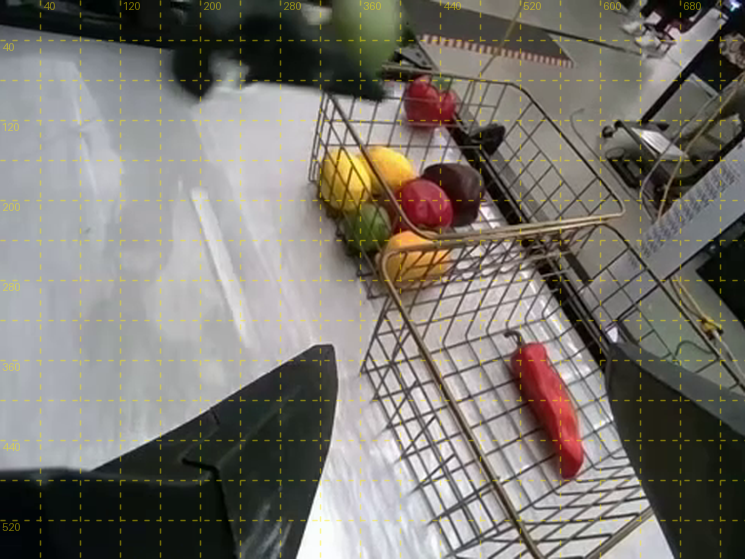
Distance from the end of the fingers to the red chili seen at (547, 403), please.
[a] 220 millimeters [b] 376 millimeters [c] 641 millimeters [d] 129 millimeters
[b]
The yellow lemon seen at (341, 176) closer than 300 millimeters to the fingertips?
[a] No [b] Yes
[a]
